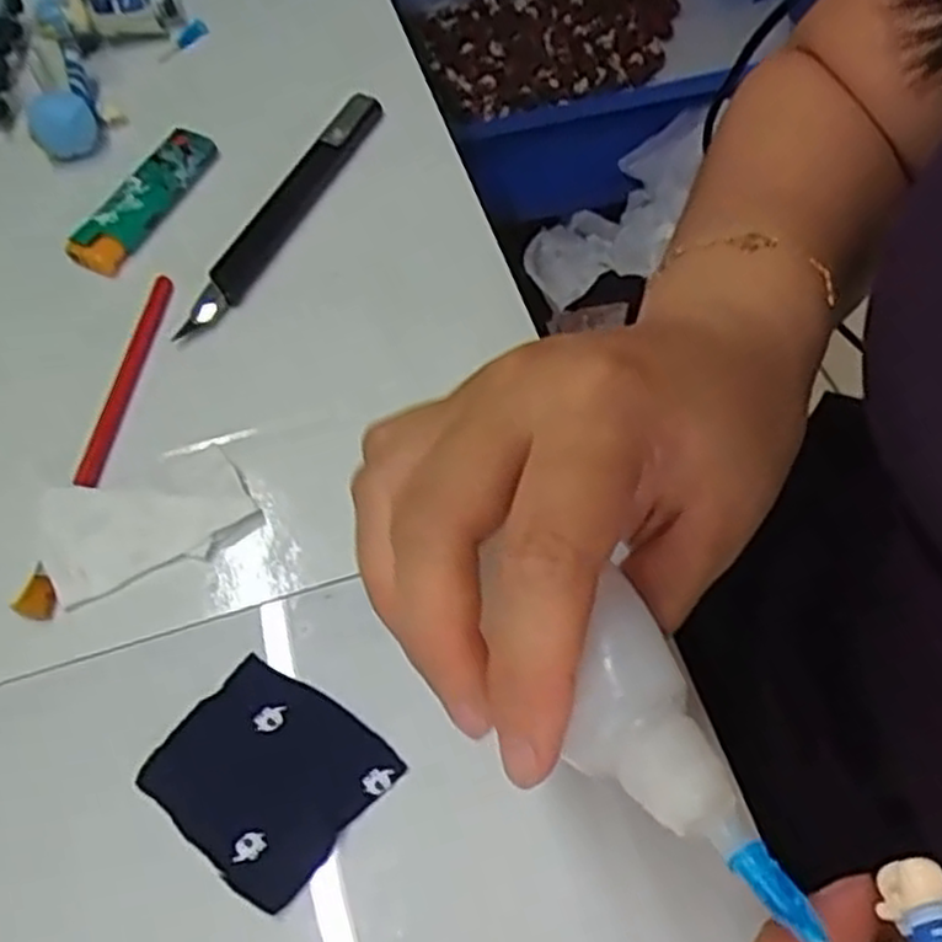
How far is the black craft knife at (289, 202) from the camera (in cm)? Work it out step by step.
Opposite edges: (370, 96), (185, 339)
Actual span across the line of sight ~ 12.7 cm
Apparent span = sqrt((370 - 185)**2 + (339 - 96)**2) = 305 px
Focal length ~ 930 px
Depth = focal length * actual span / apparent span = 930 * 12.7 / 305 = 38.7 cm
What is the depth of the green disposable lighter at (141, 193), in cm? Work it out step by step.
Opposite edges: (202, 134), (81, 267)
Actual span across the line of sight ~ 7.7 cm
Apparent span = sqrt((202 - 81)**2 + (267 - 134)**2) = 180 px
Depth = focal length * actual span / apparent span = 930 * 7.7 / 180 = 39.8 cm
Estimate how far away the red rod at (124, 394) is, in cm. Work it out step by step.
Opposite edges: (165, 276), (84, 486)
Actual span across the line of sight ~ 8.5 cm
Apparent span = sqrt((165 - 84)**2 + (486 - 276)**2) = 225 px
Depth = focal length * actual span / apparent span = 930 * 8.5 / 225 = 35.1 cm
